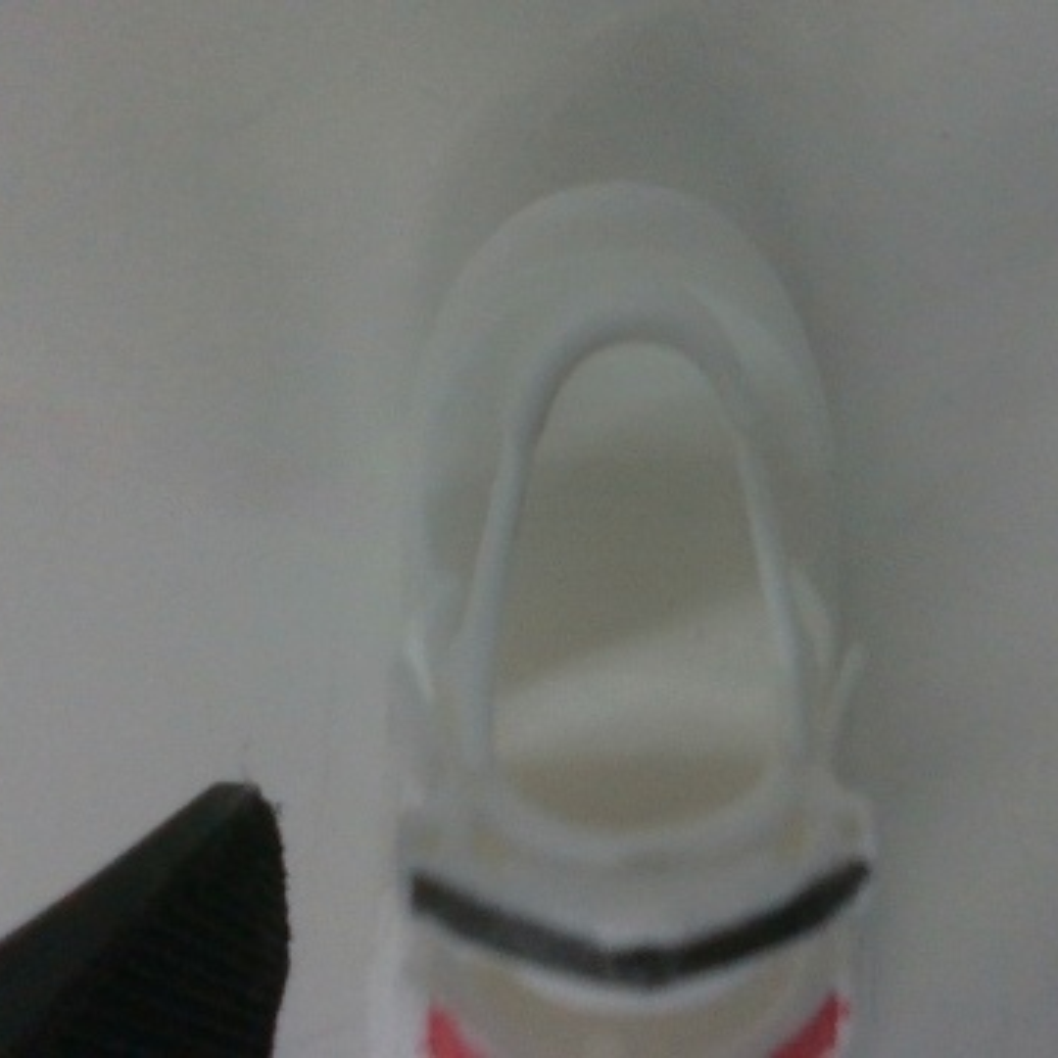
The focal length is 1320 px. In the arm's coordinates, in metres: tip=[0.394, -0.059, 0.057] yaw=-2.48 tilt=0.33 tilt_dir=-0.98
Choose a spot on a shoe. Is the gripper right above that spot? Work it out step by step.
Shoe: at (636, 839)
Where the gripper would land: (672, 878)
Gap right in the picture ≈ -0.003 m
Gap up in the picture ≈ 0.002 m
Picture right, in the arm's axes = (cos(yaw), sin(yaw)) = (cos(-2.48), sin(-2.48)) = (-0.789, -0.614)
Picture up, in the arm's axes = (-sin(yaw), cos(yaw)) = (0.614, -0.789)
Move = gap right · picture right + gap up · picture up = -0.003 · (-0.789, -0.614) + 0.002 · (0.614, -0.789) = (0.004, 0.000) m
Target = tip + move = (0.394, -0.059) + (0.004, 0.000) = (0.398, -0.059) m
Length of the move = √(0.004² + 0.000²) = 0.004 m
Lined up (within 0.02 m)? 0.004 < 0.02, so yes
